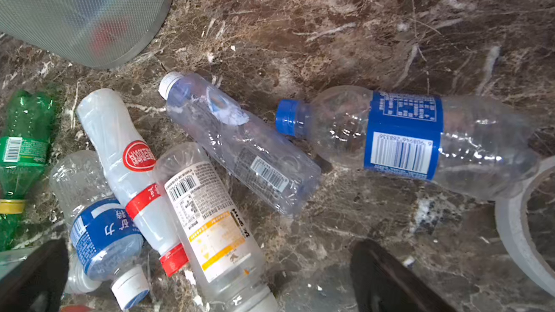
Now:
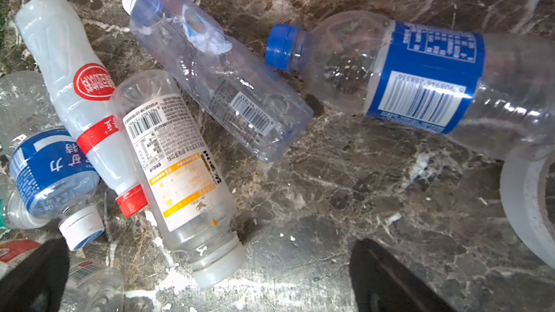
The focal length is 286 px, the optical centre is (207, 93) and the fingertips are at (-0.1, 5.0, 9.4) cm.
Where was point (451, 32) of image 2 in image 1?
[417, 97]
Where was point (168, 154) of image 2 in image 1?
[203, 213]
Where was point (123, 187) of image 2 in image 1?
[165, 247]
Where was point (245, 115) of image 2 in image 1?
[263, 175]
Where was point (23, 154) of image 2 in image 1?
[83, 221]
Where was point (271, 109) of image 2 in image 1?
[284, 168]
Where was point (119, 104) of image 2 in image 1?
[160, 173]
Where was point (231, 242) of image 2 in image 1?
[263, 291]
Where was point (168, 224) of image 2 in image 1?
[207, 276]
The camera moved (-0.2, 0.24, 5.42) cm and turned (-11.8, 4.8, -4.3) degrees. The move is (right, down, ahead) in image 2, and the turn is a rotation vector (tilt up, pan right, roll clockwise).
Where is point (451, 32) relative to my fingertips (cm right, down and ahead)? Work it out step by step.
In image 1: (417, 97)
Lens distortion: small
With the camera's turn undone = (417, 97) rotated by (11.8, -4.8, 4.3) degrees = (386, 53)
Disparity in x = 386 − 451 = -65 px
Pixels from centre = 386 − 207 = 179 px
Depth = (focal length × move right − pixels from centre × move ahead) / disparity = (286 × (-0.2) − 179 × 5.42) / (-65) = (-57.2 − 970.18) / (-65) = -1027.38 / (-65) = 15.8 cm
Right of the camera ≈ 13.5 cm
Down from the camera ≈ -3.2 cm
From the fingertips = (right, down, depth) − fingertips = (13.5, -3.2, 15.8) − (-0.1, 5.0, 9.4) = (13.6, -8.2, 6.4) cm
Between the fingers? no
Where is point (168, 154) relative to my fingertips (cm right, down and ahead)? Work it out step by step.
In image 1: (203, 213)
Lens distortion: small
With the camera's turn undone = (203, 213) rotated by (11.8, -4.8, 4.3) degrees = (173, 147)
Disparity in y = 147 − 154 = -7 px, too small to triangulate
Depth ≈ 20.1 cm
Right of the camera ≈ -2.8 cm
Down from the camera ≈ 4.1 cm
From the fingertips = (right, down, depth) − fingertips = (-2.8, 4.1, 20.1) − (-0.1, 5.0, 9.4) = (-2.7, -0.9, 10.7) cm
Between the fingers? no
